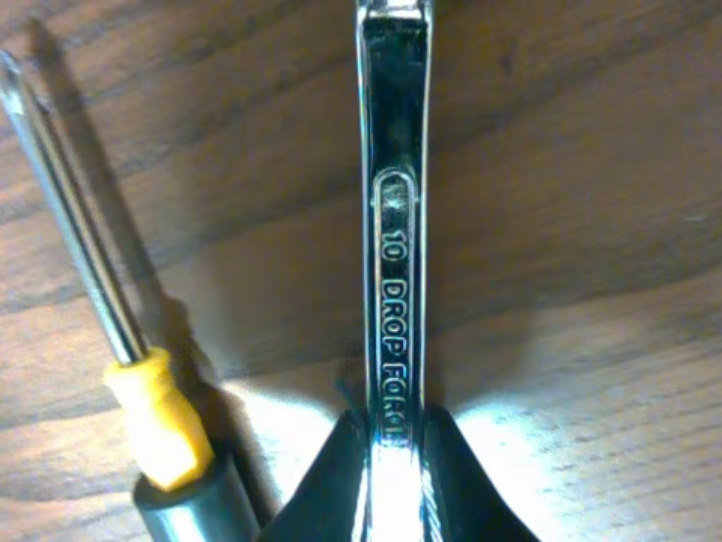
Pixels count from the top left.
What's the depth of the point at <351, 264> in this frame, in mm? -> It's 86 mm away.
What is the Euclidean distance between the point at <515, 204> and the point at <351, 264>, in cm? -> roughly 2.9 cm
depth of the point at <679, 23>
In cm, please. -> The point at <679, 23> sits about 6.7 cm away.
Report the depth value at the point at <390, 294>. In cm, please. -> Around 8.0 cm.
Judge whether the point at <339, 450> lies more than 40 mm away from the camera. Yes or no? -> yes
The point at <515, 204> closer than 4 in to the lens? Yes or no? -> yes
